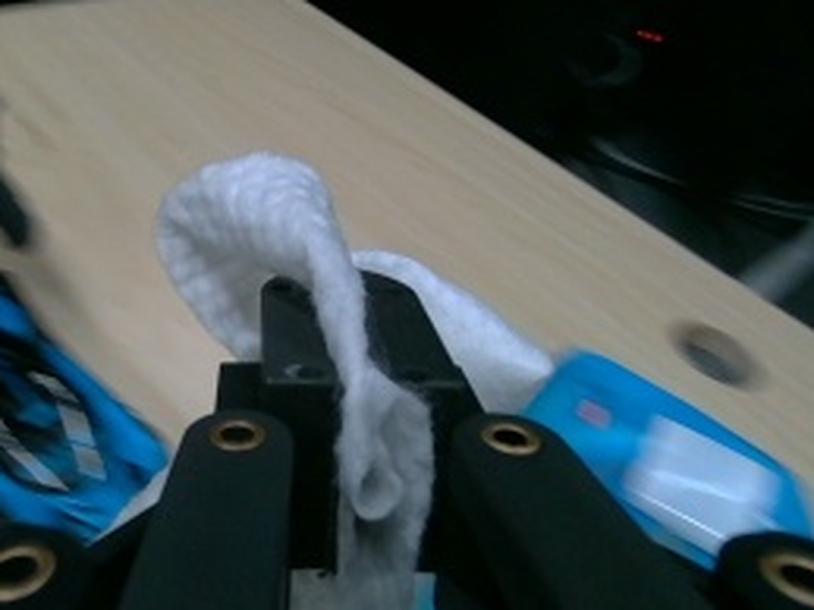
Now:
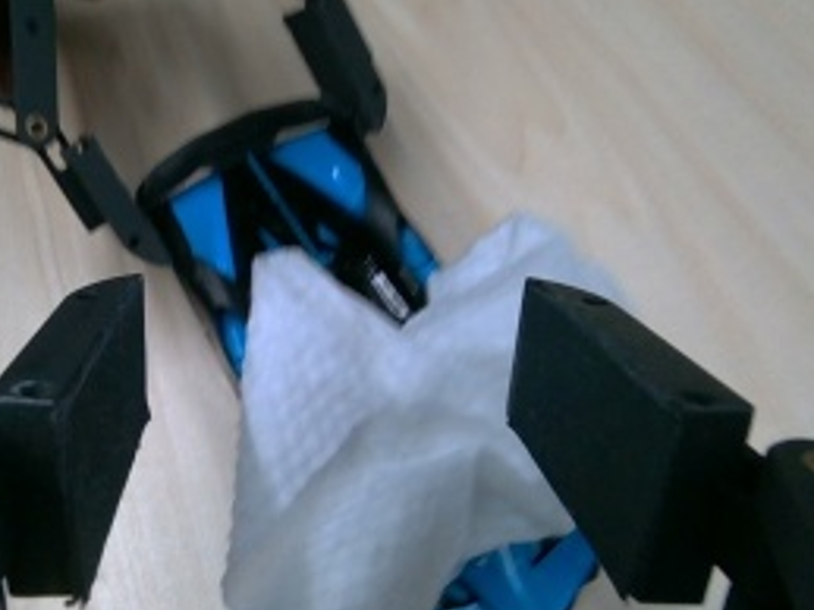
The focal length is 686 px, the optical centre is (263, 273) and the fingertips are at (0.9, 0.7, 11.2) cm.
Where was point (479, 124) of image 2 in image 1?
[99, 282]
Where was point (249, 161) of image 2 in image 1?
out of view
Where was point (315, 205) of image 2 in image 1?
out of view
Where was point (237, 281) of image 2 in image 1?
out of view
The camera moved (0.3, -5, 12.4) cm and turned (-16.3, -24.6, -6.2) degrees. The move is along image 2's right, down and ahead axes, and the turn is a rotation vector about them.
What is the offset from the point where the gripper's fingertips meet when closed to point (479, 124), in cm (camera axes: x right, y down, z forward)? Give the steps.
In image 1: (99, 282)
Lens distortion: small
Corrected for the turn = (99, 282) rotated by (16.3, 24.6, 6.2) degrees = (410, 78)
Shift in x = 410 - 479 = -69 px
Pixels from centre = 410 - 263 = 147 px
Depth = (focal length · move right - pixels from centre · move ahead) / shift = (686 · 0.3 - 147 · 12.4) / (-69) = (205.8 - 1822.8) / (-69) = -1617 / (-69) = 23.4 cm
Right of the camera = (x - centre x) · depth / focal length = (479 - 263) · 23.4 / 686 = 7.4 cm
Down from the camera = (y - centre y) · depth / focal length = (124 - 273) · 23.4 / 686 = -5.1 cm
Offset = (right, down, depth) - fingertips = (7.4, -5.1, 23.4) - (0.9, 0.7, 11.2) = (6.5, -5.8, 12.2) cm
Is that point where the fingertips would close? no
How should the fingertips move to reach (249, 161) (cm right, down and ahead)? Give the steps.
In image 1: out of view, so can't triangulate
Estimated depth ≈ 19.5 cm
Right of the camera = (x - centre x) · depth / focal length = (249 - 263) · 19.5 / 686 = -0.4 cm
Down from the camera = (y - centre y) · depth / focal length = (161 - 273) · 19.5 / 686 = -3.2 cm
Offset = (right, down, depth) - fingertips = (-0.4, -3.2, 19.5) - (0.9, 0.7, 11.2) = (-1.3, -3.9, 8.3) cm
Is that point where the fingertips would close? no
